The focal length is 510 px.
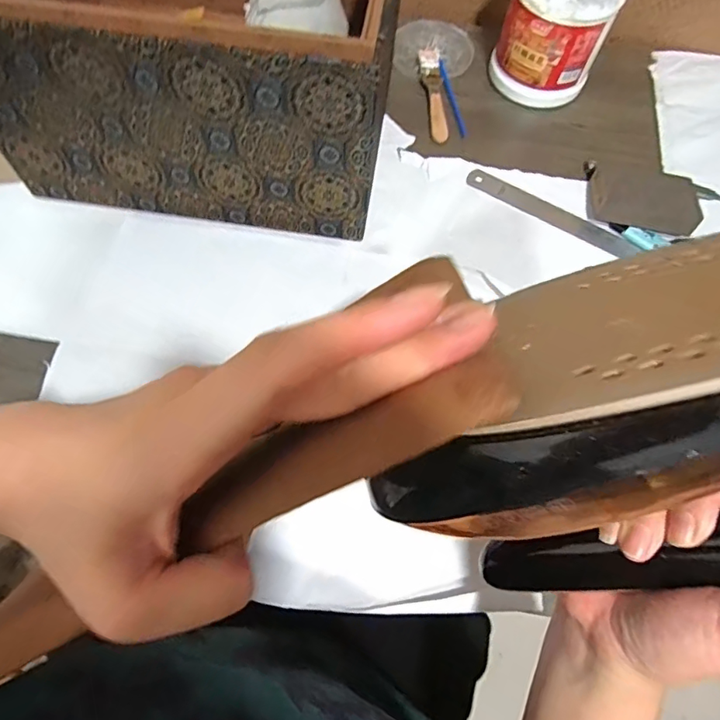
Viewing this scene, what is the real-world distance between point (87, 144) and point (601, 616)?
0.523 metres

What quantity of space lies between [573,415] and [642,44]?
0.751 m

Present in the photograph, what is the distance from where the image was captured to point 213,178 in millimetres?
478

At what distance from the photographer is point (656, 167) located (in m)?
0.603

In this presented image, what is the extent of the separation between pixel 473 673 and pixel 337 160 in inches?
20.73

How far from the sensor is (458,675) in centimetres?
51.9

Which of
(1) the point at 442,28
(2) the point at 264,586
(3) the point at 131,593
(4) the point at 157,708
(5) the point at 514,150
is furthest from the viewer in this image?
(1) the point at 442,28

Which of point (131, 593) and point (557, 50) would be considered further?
point (557, 50)

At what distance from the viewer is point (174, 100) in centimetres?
40.6

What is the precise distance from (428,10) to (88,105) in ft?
1.671

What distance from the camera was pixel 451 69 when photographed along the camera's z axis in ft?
2.162

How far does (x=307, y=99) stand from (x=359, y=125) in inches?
1.74

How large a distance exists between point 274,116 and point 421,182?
0.696 ft

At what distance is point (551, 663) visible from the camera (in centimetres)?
27.7

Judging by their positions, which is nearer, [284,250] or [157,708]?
[157,708]

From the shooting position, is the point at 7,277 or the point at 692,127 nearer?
the point at 7,277

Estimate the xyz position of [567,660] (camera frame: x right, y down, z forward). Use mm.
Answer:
(107, 155, 265)

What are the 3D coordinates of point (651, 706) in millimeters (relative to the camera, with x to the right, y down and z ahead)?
(143, 170, 253)

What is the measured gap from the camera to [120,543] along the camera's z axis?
148 millimetres

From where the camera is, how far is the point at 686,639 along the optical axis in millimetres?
211

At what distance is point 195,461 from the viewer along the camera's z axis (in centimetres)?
13.5

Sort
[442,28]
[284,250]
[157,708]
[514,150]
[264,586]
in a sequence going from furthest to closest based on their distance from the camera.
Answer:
[442,28] → [514,150] → [284,250] → [264,586] → [157,708]

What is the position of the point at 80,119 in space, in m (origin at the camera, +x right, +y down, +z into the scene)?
(-0.239, -0.205, 0.434)
